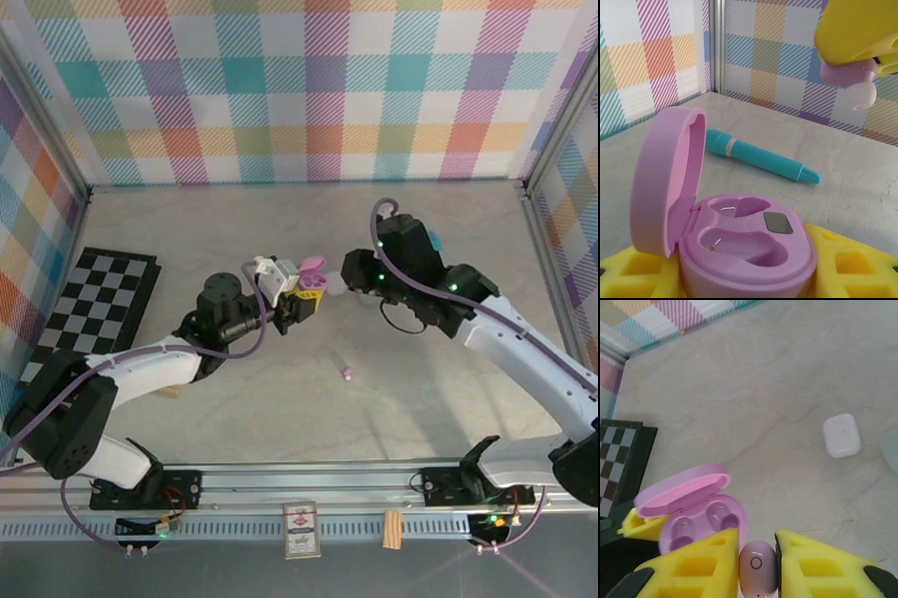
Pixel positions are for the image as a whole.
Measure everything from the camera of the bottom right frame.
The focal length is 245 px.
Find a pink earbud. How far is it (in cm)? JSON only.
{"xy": [757, 568], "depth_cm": 8.9}
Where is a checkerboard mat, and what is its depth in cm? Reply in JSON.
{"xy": [617, 455], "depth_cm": 54.5}
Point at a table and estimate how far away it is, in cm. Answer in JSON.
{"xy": [806, 362], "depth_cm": 41.0}
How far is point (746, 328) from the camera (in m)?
0.509
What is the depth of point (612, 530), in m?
0.166
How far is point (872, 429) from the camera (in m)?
0.329
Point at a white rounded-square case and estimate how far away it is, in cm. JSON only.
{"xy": [841, 435], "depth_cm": 32.7}
